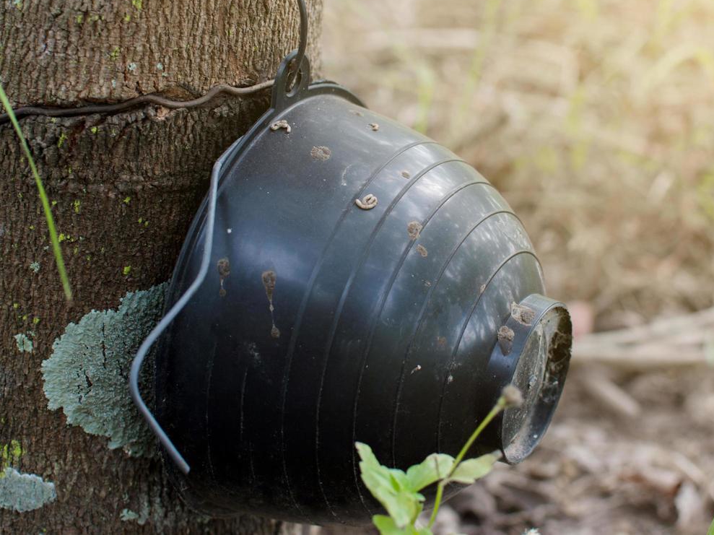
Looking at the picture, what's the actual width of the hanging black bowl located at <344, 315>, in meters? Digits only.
0.133
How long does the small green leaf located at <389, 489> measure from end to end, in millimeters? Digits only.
27
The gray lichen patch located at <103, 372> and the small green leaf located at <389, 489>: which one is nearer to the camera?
small green leaf
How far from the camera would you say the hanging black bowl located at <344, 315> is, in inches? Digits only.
16.6
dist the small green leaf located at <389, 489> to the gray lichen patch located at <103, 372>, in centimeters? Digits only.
12.5
